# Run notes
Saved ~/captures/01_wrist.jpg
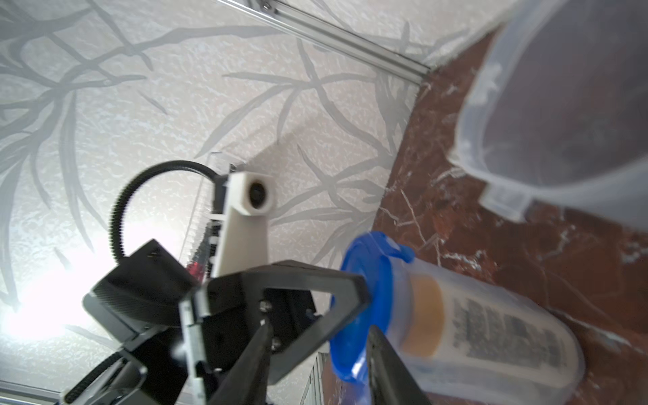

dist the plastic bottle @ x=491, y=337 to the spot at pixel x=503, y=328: 0.011 m
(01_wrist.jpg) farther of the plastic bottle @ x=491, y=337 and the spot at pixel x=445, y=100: the spot at pixel x=445, y=100
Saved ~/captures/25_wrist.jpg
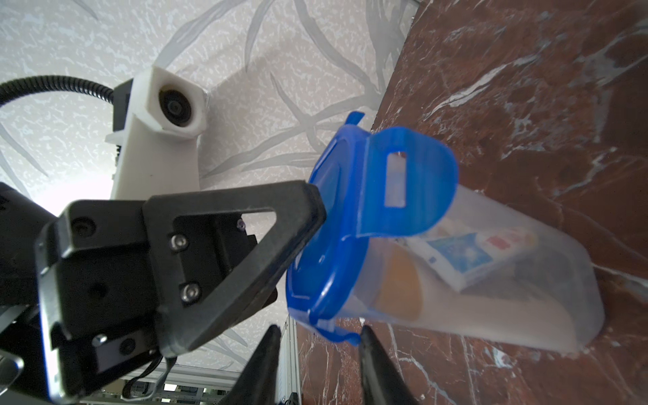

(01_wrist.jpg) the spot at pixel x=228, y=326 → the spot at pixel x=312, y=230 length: 0.452 m
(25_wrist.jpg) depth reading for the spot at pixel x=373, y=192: 0.077 m
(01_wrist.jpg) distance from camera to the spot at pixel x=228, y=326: 0.145 m
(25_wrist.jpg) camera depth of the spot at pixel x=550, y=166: 0.151 m
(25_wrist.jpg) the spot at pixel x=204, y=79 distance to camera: 0.452 m
